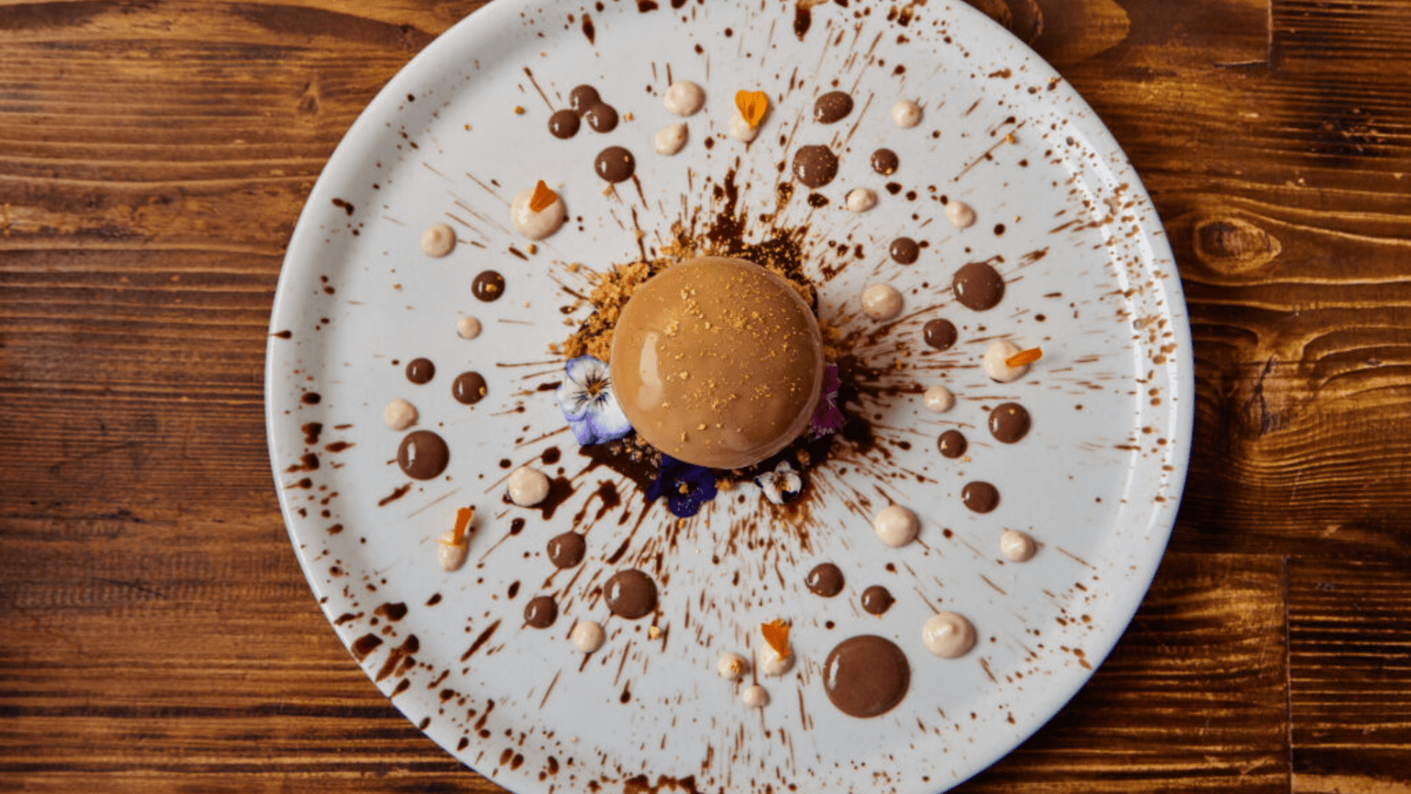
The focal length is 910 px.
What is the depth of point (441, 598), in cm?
32.2
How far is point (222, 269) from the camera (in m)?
0.34
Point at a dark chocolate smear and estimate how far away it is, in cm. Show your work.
Location: (866, 676)
Edges: (823, 683), (910, 668)
Apparent span = √((910 − 823)² + (683 − 668)²) = 88 px
Actual span ≈ 3.0 cm
Distance = focal length × actual span ÷ apparent span = 910 × 3.0 ÷ 88 = 31.0 cm
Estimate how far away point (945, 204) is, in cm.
32.5
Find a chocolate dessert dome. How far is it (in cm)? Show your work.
Location: (717, 363)
Edges: (627, 304), (808, 420)
Apparent span = √((808 − 627)² + (420 − 304)²) = 215 px
Actual span ≈ 6.8 cm
Distance = focal length × actual span ÷ apparent span = 910 × 6.8 ÷ 215 = 28.8 cm
